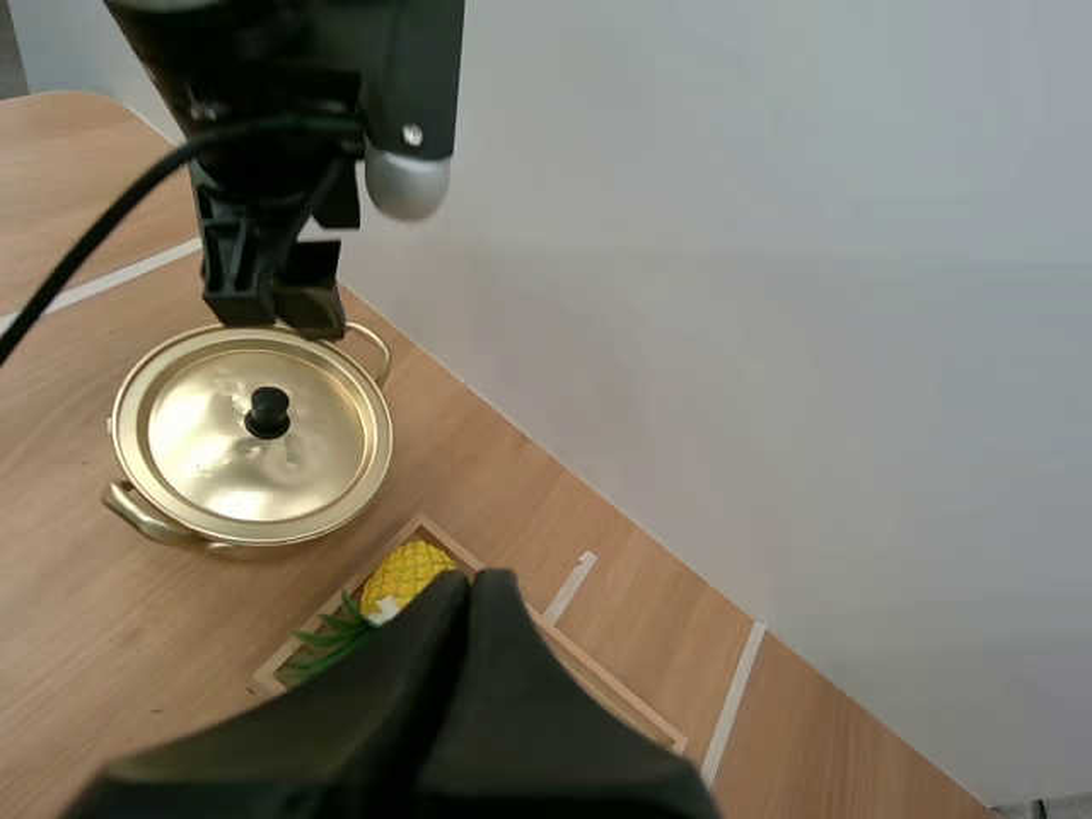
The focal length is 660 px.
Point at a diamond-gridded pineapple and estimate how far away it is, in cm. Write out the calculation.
Pixel: (412, 567)
Opposite edges: (361, 610), (437, 548)
Size in the image = √((437 - 361)² + (610 - 548)²) = 98 px
Physical size ≈ 6.1 cm
Distance from the camera = focal length · physical size / size in the image = 660 · 6.1 / 98 = 41.1 cm
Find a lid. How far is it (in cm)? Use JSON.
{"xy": [251, 430], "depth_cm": 42.1}
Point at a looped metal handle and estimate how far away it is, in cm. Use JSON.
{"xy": [362, 331], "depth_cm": 49.3}
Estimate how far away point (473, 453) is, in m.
0.58
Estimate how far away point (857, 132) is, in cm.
34.8
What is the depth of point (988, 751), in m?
0.54
